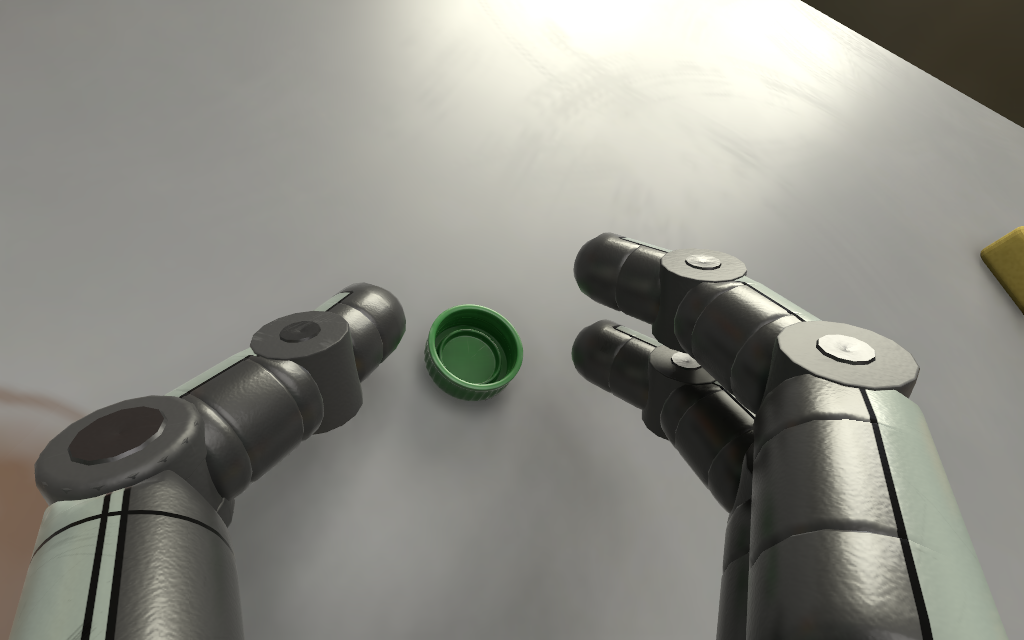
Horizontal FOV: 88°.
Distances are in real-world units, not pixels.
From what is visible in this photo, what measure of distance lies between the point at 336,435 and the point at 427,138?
12.1 centimetres

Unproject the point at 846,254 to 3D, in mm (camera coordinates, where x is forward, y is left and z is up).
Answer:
(257, -162, 32)

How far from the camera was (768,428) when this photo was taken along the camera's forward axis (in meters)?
0.068

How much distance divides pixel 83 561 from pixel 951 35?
2240 mm

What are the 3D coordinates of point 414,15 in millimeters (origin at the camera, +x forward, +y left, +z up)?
(245, 45, 140)

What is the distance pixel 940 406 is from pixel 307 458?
243mm

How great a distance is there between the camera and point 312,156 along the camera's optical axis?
179 millimetres

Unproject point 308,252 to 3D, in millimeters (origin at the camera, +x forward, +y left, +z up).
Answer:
(159, 61, 20)

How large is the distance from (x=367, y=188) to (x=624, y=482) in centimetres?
12.5

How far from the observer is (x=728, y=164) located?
0.266 metres

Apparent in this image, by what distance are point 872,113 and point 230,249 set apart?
410 millimetres

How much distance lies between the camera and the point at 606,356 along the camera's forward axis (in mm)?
123

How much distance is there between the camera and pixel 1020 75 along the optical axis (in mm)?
1612

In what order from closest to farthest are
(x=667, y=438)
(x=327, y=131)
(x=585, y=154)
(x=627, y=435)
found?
1. (x=667, y=438)
2. (x=627, y=435)
3. (x=327, y=131)
4. (x=585, y=154)

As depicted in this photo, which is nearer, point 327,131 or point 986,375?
point 327,131

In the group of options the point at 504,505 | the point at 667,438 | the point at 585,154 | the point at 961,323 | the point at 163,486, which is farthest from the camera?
the point at 961,323

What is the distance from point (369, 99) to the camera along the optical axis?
20.4cm

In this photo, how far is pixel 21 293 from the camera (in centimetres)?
12.7

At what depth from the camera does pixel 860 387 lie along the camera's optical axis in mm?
67

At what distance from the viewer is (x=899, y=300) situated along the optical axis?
250 millimetres

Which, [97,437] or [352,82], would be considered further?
[352,82]

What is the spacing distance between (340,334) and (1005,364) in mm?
305

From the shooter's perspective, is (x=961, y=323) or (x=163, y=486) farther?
(x=961, y=323)
